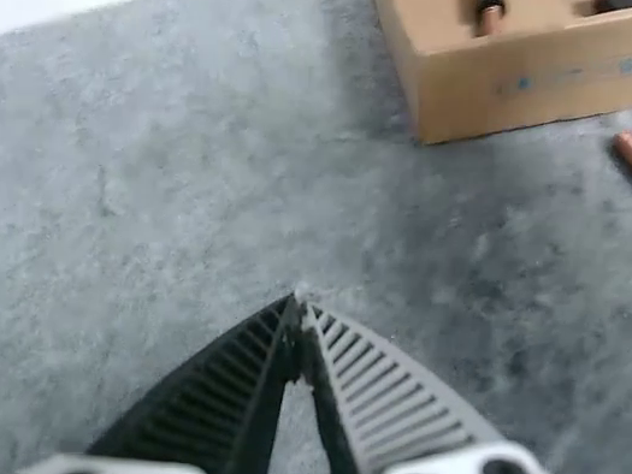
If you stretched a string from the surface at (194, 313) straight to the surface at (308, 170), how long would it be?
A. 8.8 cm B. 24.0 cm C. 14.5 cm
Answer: A
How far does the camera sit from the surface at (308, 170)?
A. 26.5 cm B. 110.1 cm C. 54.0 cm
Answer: A
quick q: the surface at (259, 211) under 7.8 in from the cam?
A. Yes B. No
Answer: B
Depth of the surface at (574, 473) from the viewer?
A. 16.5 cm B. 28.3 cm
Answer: A
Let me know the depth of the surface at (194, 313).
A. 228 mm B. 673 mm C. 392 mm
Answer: A
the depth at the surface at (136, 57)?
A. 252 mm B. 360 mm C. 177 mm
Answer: B
